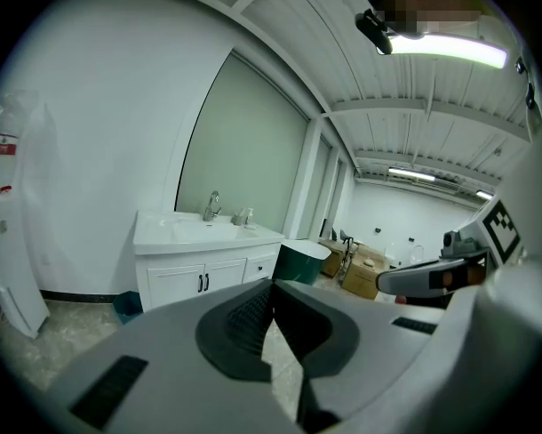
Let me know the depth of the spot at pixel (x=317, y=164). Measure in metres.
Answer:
Roughly 2.56 m.
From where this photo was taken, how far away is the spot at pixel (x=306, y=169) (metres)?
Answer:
Around 2.05 m.
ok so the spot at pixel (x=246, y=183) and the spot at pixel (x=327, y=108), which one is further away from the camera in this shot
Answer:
The spot at pixel (x=327, y=108), it's more distant.
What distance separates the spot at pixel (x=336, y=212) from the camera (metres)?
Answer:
Around 3.38 m.
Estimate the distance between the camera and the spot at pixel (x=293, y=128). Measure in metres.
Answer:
Roughly 1.83 m.
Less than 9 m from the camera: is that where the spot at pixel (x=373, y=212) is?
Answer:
Yes.
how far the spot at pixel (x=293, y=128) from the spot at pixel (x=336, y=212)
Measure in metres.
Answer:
Estimated: 2.43 m.
